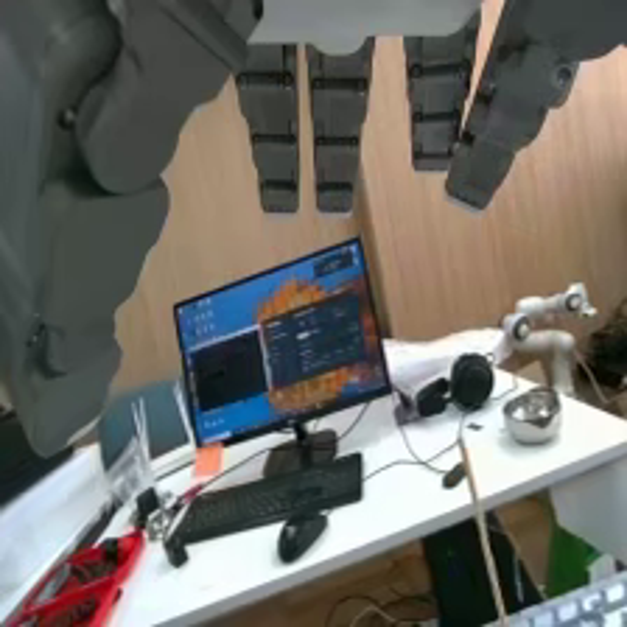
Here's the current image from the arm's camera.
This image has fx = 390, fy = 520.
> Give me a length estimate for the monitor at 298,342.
It's about 53.4 centimeters long.
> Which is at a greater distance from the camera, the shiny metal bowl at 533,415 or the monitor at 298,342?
Probably the monitor.
